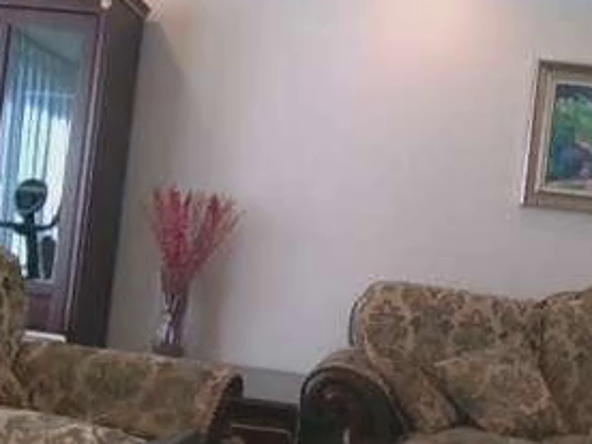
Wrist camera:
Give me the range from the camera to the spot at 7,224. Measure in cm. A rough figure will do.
about 369 cm
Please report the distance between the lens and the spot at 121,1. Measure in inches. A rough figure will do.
about 146 in
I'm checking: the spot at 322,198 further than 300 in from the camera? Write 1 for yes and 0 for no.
0
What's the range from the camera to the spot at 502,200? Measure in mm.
about 3763 mm
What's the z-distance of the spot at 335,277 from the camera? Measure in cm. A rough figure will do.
about 384 cm
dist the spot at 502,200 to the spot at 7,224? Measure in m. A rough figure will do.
about 2.16 m
